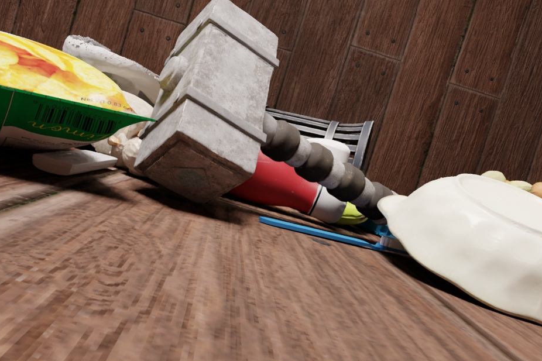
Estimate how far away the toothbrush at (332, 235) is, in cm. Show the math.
Edge pixels: (258, 218), (405, 254)
True size across the view ≈ 14.4 cm
Size in pixels = sqrt((405 - 258)^2 + (254 - 218)^2) = 151 px
Focal length ≈ 540 px
Depth = focal length * true size / size in pixels = 540 * 14.4 / 151 = 51.5 cm
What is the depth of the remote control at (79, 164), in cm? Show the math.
Edge pixels: (34, 166), (115, 157)
True size across the view ≈ 7.0 cm
Size in pixels = sqrt((115 - 34)^2 + (166 - 157)^2) = 81 px
Depth = focal length * true size / size in pixels = 540 * 7.0 / 81 = 46.7 cm
